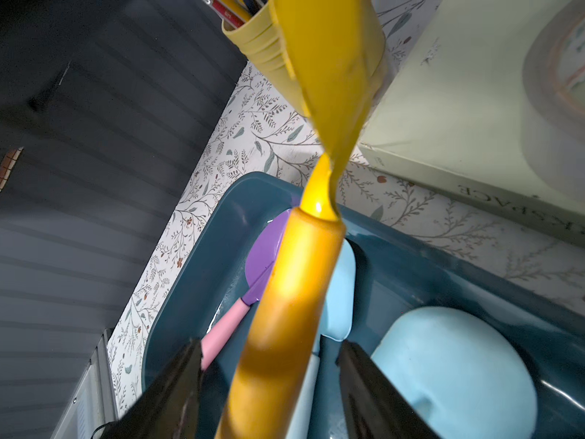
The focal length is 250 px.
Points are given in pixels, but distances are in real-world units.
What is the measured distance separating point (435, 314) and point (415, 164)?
100mm

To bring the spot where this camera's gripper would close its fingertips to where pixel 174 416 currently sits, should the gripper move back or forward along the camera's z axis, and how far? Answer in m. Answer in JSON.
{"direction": "back", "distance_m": 0.036}

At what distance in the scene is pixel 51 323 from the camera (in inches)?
17.22

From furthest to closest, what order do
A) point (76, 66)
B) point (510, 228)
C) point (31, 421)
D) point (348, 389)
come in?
point (31, 421), point (76, 66), point (510, 228), point (348, 389)

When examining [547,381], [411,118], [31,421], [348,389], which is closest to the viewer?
[348,389]

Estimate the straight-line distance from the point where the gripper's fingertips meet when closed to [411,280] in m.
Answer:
0.135

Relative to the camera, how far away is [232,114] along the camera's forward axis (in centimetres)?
50.4

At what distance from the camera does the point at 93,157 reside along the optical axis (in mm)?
408

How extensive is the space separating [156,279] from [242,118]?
33.4 centimetres

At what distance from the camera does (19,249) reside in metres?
0.375

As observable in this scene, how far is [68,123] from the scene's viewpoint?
375 mm

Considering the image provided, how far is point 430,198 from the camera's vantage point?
216 mm

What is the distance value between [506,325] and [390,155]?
0.127 metres

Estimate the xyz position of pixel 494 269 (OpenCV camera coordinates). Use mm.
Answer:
(133, 31, 176)

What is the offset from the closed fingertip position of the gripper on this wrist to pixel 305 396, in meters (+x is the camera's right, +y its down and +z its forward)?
(0.016, 0.081, 0.101)

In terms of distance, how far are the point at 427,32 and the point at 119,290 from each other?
24.84 inches

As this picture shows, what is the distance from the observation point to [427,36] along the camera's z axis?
21.8 centimetres

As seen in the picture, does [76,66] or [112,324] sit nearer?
[76,66]

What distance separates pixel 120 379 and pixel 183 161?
1.313 ft

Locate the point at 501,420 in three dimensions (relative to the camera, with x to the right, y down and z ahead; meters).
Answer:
(0.110, 0.099, 0.142)

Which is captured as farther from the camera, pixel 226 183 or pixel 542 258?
pixel 226 183

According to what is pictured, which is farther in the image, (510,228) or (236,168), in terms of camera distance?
(236,168)

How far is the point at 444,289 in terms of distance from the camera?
0.165 meters

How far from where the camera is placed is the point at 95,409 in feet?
1.340

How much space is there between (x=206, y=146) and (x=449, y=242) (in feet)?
1.654

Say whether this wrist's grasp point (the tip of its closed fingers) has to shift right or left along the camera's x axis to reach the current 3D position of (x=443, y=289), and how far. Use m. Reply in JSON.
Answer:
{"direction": "right", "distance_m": 0.103}

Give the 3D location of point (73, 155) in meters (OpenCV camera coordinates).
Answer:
(-0.375, -0.102, 0.388)
